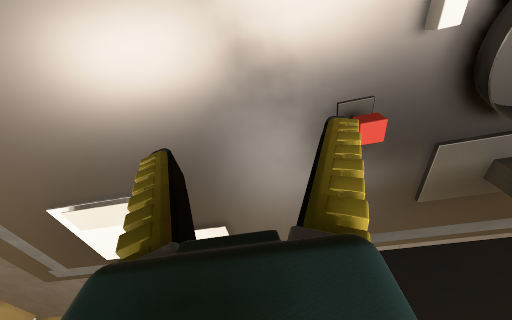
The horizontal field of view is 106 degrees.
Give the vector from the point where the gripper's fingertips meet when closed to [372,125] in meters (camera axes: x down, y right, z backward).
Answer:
(-0.043, 0.174, -0.139)

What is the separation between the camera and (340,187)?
0.239 ft

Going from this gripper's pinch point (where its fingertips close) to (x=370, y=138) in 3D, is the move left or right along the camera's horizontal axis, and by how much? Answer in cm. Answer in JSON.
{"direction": "right", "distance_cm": 17.8}

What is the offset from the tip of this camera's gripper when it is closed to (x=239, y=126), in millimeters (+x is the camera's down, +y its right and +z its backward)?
(-55, -25, -216)

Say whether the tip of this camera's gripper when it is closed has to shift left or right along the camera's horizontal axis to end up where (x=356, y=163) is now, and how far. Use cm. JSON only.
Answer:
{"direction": "right", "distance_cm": 4.8}

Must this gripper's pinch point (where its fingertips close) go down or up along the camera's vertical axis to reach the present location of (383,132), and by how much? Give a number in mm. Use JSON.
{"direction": "up", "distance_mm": 34}

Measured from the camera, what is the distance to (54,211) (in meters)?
0.479

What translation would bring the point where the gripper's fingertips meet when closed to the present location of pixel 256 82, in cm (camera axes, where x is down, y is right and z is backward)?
(-11.8, 0.6, -17.2)

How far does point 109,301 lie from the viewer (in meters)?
0.045

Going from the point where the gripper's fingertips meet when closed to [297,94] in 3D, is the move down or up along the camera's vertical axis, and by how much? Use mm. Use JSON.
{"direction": "up", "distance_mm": 102}

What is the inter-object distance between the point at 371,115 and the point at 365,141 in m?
0.040

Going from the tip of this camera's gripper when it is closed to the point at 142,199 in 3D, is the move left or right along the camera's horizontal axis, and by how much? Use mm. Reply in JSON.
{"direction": "left", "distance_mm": 49}

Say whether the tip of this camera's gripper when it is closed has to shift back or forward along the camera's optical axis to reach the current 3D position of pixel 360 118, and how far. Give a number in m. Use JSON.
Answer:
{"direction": "forward", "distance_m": 0.150}

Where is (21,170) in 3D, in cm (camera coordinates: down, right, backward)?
(2.3, -50.5, -41.6)

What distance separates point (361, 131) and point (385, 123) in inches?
1.30

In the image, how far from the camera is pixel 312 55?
0.951 ft

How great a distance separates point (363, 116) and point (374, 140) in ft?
0.132

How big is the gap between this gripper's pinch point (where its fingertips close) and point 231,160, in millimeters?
264

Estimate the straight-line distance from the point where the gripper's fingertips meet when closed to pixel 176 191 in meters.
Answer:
0.058

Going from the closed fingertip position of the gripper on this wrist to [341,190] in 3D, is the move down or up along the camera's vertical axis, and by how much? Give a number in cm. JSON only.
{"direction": "down", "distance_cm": 1.9}
